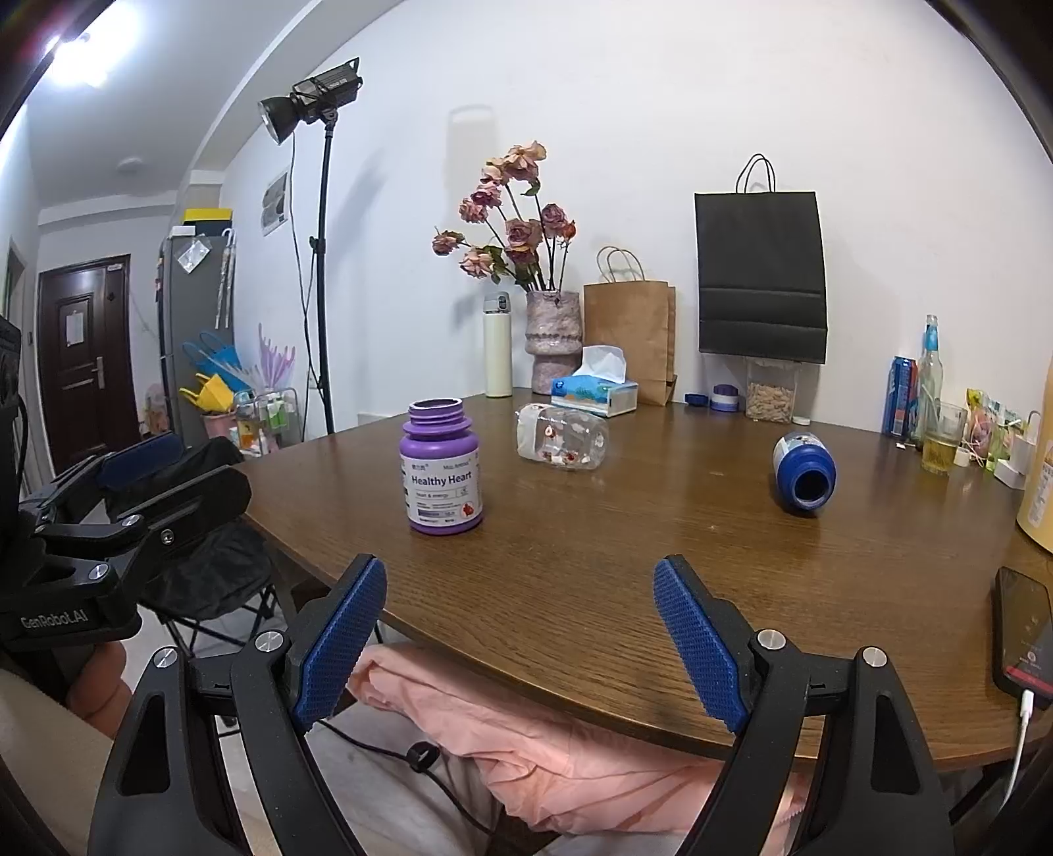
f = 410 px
- Judging by depth from the camera, is the bottle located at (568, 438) farther or closer than the vase?
- Closer
- The tissue box located at (590, 394) needs to end up where the bottle located at (568, 438) is; how far left/right, up/down and forward/back should it go by the camera's axes? Use centimeters.
- Left by 7.1 centimeters, down by 8.3 centimeters, back by 26.0 centimeters
- Is the bottle less than 8 centimeters wide? (Y/N)
- Y
